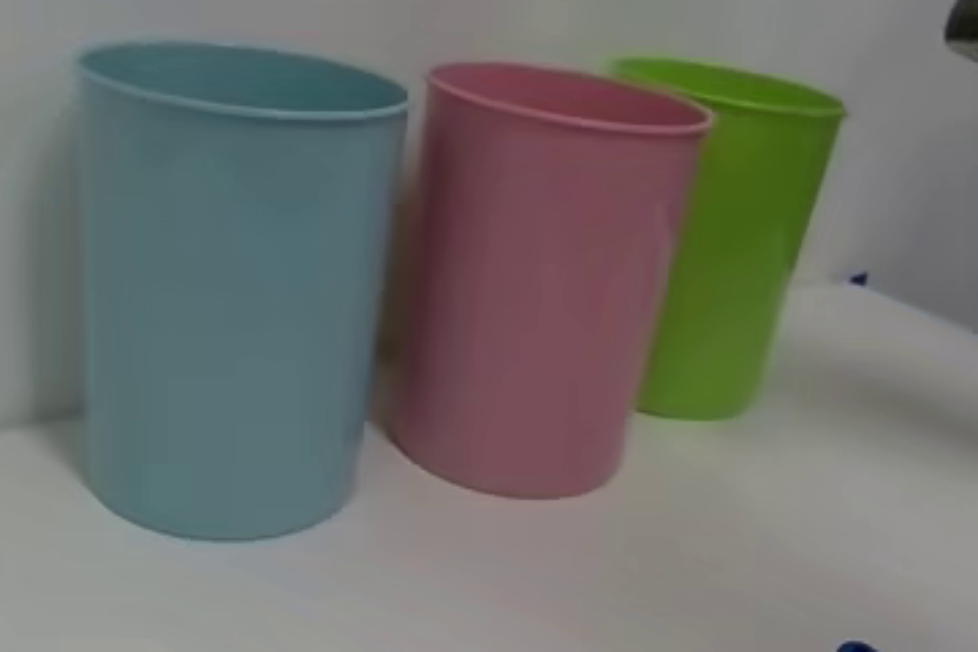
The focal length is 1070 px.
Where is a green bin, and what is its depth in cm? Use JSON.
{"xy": [729, 229], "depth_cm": 66.1}
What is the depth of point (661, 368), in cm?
69.8
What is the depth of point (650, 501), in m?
0.61
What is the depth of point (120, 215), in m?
0.46
